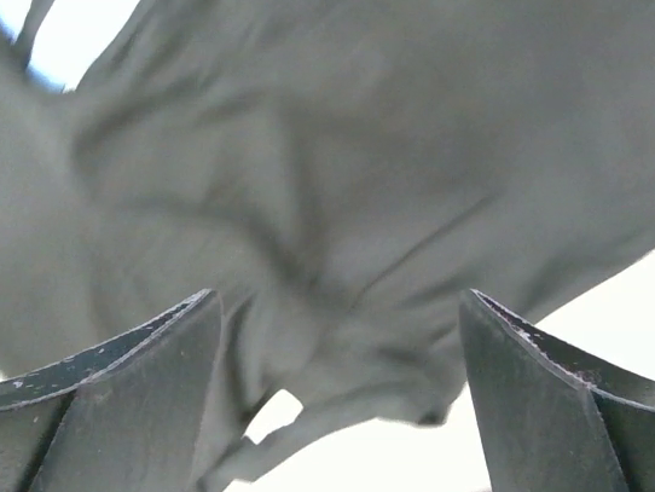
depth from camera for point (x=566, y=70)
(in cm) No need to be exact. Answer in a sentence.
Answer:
The distance from the camera to point (x=566, y=70) is 20 cm.
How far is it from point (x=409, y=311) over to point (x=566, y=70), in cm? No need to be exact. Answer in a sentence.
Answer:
The segment joining point (x=409, y=311) and point (x=566, y=70) has a length of 13 cm.
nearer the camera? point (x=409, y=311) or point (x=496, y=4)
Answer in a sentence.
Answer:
Of the two, point (x=409, y=311) and point (x=496, y=4), the one nearest the camera is point (x=496, y=4).
